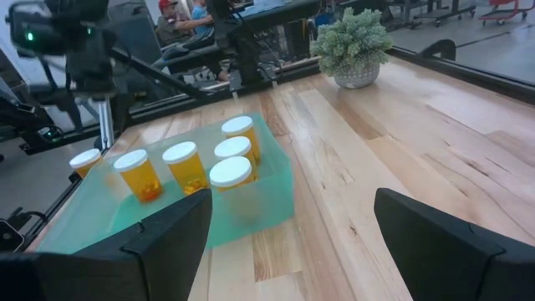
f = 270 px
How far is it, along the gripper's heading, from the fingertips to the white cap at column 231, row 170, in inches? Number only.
6.1
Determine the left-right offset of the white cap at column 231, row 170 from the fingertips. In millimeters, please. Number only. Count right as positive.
-49
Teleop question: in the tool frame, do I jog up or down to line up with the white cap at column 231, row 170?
down
